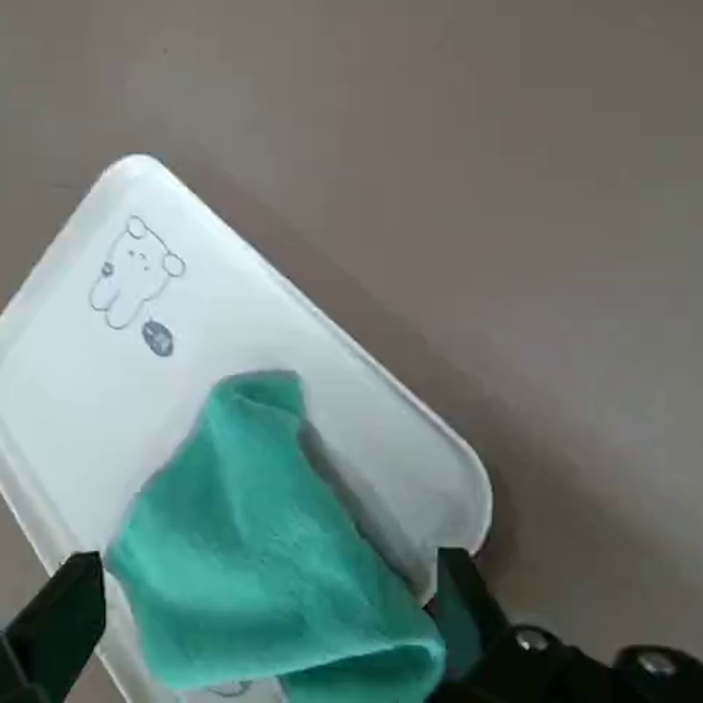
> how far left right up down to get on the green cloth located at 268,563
0.8 centimeters left and 4.2 centimeters down.
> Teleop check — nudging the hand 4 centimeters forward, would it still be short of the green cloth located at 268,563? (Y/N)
Y.
